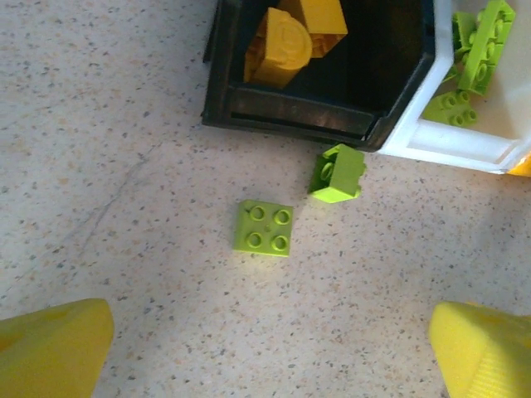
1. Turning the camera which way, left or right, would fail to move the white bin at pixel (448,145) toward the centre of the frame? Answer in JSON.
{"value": "left"}
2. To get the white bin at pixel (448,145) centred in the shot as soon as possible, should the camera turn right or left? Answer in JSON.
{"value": "right"}
